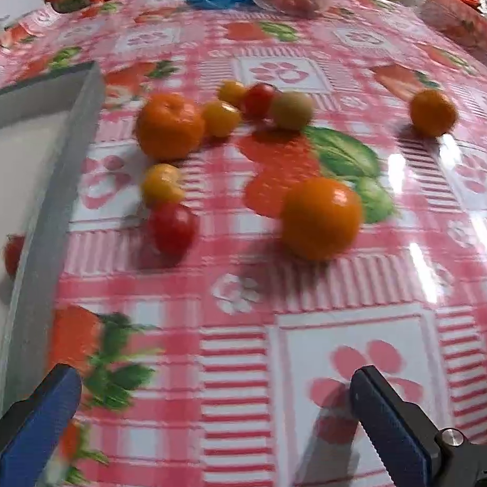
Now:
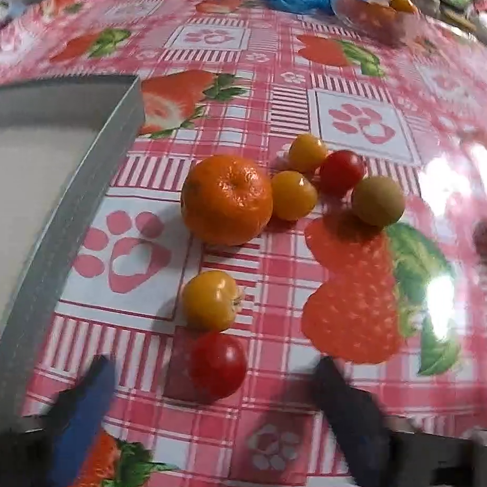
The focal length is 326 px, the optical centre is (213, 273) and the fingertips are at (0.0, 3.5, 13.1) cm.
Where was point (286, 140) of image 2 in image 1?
[215, 92]
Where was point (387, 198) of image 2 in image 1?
[297, 106]
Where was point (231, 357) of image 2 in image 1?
[181, 219]
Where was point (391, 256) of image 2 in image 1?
[312, 148]
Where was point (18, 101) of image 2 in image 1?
out of view
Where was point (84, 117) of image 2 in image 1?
[54, 106]
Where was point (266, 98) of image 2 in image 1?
[198, 70]
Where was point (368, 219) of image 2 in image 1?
[288, 127]
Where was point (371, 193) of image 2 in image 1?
[283, 104]
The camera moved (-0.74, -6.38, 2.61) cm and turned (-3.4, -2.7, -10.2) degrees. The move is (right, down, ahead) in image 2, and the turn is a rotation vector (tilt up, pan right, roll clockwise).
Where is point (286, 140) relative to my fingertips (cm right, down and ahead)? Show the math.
Same point in image 1: (215, 92)
Lens distortion: too large to triangulate
Depth by eye ≈ 18.1 cm
Right of the camera ≈ 4.4 cm
Down from the camera ≈ -8.0 cm
Offset = (right, down, depth) − fingertips = (4.4, -8.0, 18.1) − (0.0, 3.5, 13.1) = (4.4, -11.5, 5.0) cm
Between the fingers? no
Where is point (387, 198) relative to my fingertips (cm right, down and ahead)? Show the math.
Same point in image 1: (297, 106)
Lens distortion: too large to triangulate
Depth by eye ≈ 13.6 cm
Right of the camera ≈ 8.2 cm
Down from the camera ≈ -3.6 cm
Offset = (right, down, depth) − fingertips = (8.2, -3.6, 13.6) − (0.0, 3.5, 13.1) = (8.2, -7.1, 0.5) cm
Between the fingers? no
